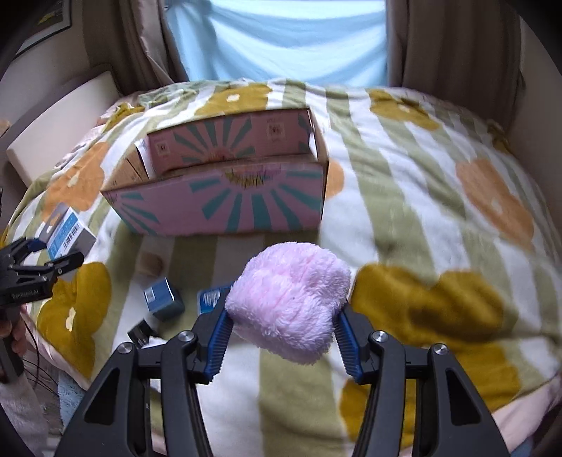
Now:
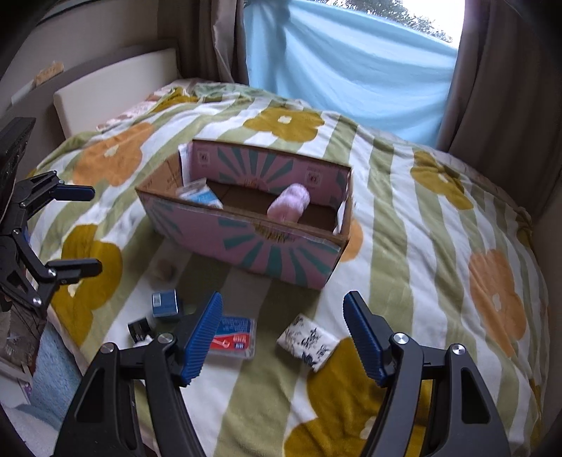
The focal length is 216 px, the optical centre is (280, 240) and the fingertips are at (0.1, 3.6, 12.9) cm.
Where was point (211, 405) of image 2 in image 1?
[241, 392]
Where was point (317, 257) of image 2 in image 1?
[302, 190]
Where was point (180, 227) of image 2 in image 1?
[155, 214]
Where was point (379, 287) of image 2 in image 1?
[377, 208]
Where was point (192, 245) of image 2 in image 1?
[172, 229]
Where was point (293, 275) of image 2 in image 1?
[284, 221]
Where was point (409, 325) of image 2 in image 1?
[422, 237]
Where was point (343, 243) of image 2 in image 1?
[324, 164]
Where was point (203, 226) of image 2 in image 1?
[177, 201]
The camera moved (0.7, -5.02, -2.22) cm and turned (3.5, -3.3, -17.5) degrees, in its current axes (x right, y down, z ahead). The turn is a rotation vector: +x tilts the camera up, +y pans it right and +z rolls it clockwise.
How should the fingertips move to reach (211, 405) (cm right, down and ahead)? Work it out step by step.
Match in image 1: (241, 392)
Lens distortion: too large to triangulate
Estimated depth ≈ 18.8 cm
Right of the camera ≈ -8.0 cm
Down from the camera ≈ 19.3 cm
Offset = (right, down, depth) - fingertips = (-8.0, 19.3, 18.8) - (0.1, 3.6, 12.9) = (-8.1, 15.7, 5.9) cm
Between the fingers? no
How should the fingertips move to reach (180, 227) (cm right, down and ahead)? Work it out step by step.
Match in image 1: (155, 214)
Lens distortion: too large to triangulate
Estimated depth ≈ 29.8 cm
Right of the camera ≈ -15.0 cm
Down from the camera ≈ -1.8 cm
Offset = (right, down, depth) - fingertips = (-15.0, -1.8, 29.8) - (0.1, 3.6, 12.9) = (-15.1, -5.4, 16.9) cm
Between the fingers? no
